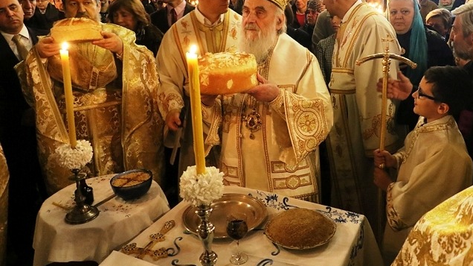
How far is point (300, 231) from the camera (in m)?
1.724
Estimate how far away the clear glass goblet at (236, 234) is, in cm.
158.0
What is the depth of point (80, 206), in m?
2.008
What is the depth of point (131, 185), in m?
2.219
